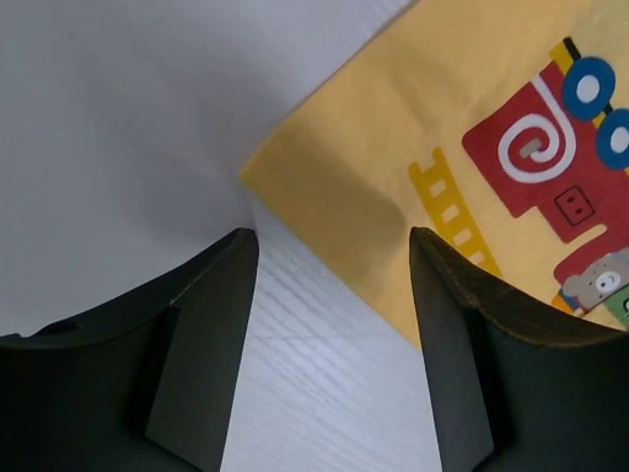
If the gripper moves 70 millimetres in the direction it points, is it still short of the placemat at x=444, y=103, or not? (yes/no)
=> No.
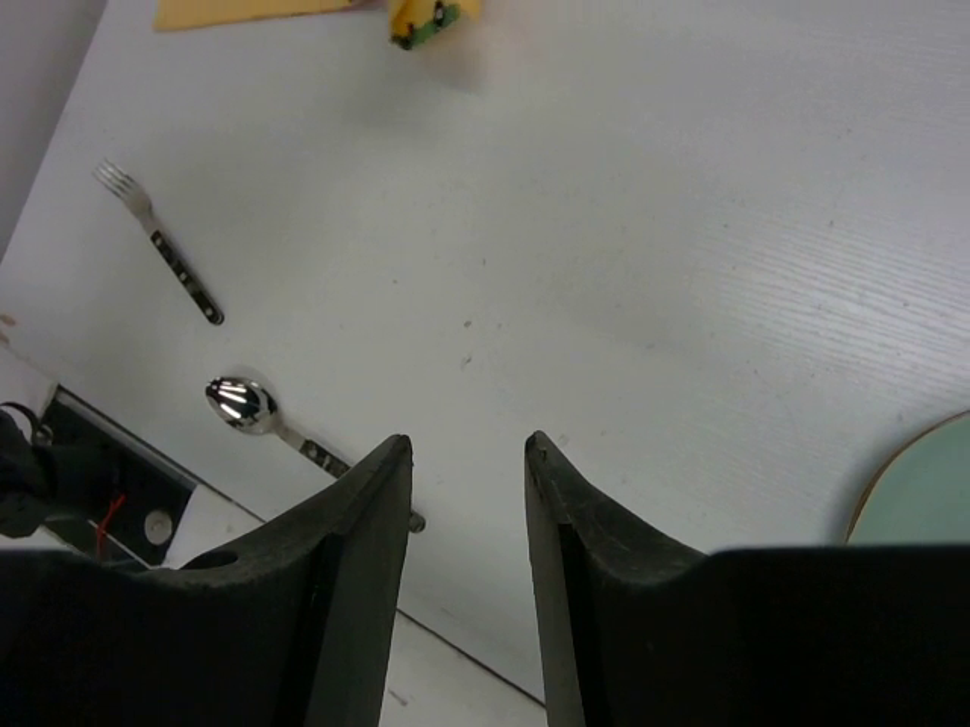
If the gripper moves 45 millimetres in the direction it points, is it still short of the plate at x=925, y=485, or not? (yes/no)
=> Yes.
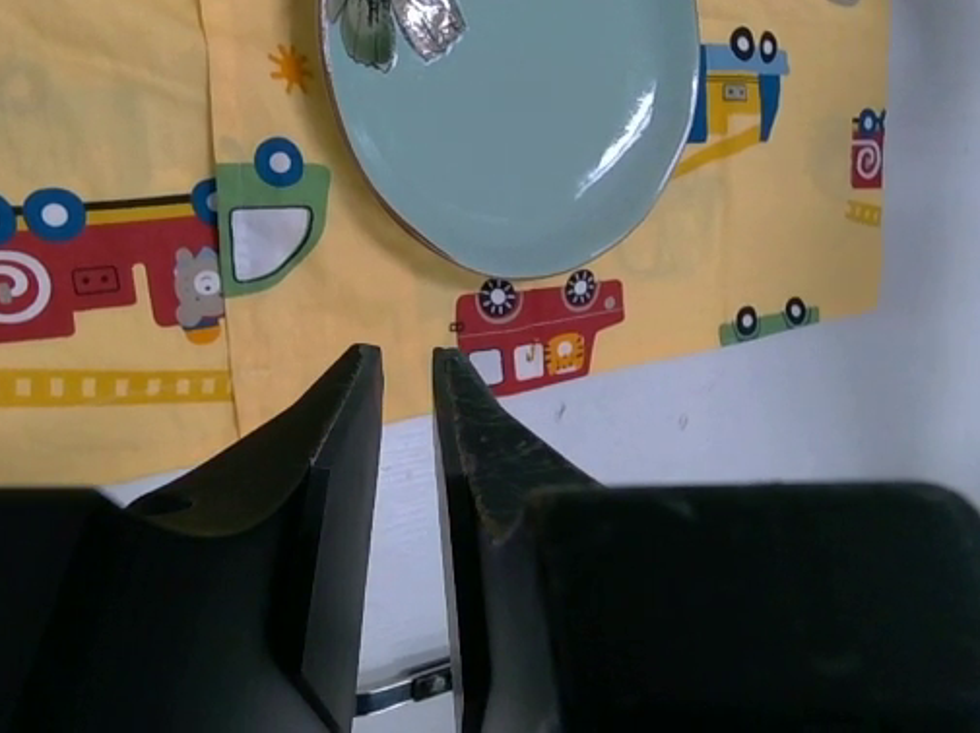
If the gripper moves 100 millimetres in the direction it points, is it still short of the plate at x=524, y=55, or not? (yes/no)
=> Yes.
